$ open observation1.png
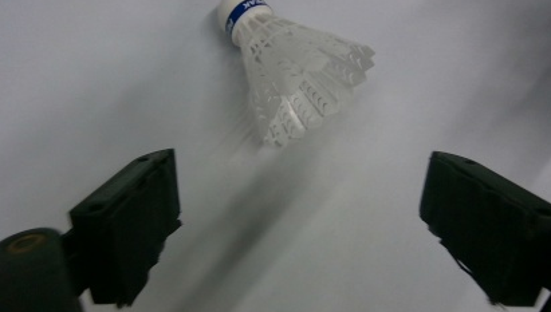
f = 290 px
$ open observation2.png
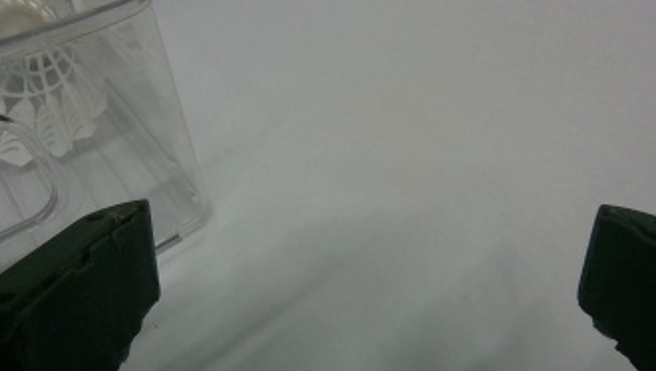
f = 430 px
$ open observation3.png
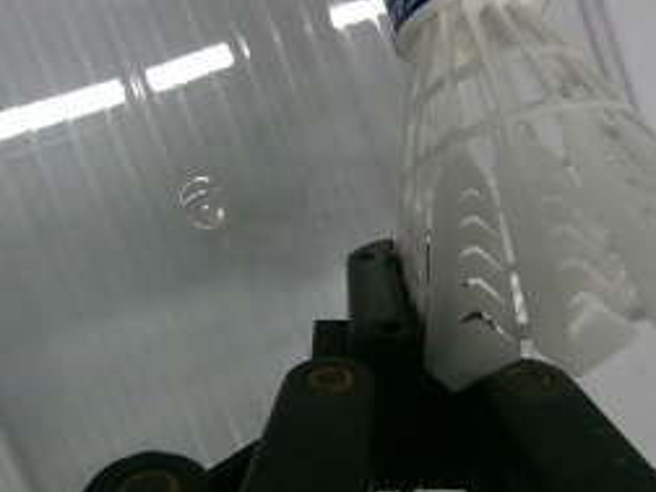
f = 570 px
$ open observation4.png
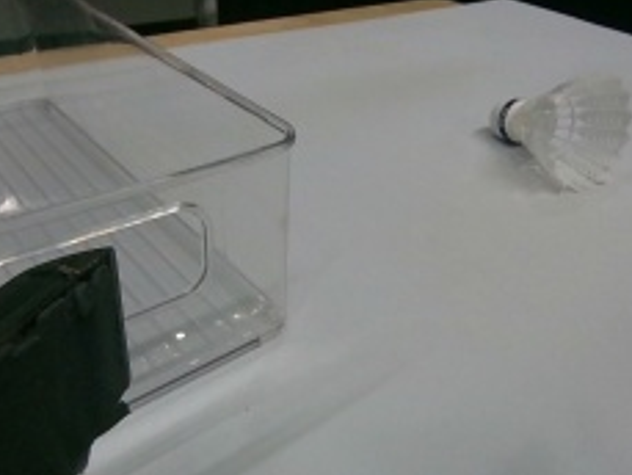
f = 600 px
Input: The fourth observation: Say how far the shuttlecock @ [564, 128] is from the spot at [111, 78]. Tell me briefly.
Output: About 23.3 centimeters, straight-line.
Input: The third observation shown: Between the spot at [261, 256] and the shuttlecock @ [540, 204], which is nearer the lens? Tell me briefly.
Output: Should be the shuttlecock @ [540, 204].
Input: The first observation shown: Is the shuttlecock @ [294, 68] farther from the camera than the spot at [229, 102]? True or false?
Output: false
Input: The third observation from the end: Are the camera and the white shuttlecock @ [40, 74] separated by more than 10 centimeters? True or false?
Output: true
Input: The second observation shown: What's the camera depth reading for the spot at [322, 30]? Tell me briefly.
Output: Its depth is about 21.5 centimeters.
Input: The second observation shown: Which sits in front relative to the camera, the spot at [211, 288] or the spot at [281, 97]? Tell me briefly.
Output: I'd say the spot at [211, 288].
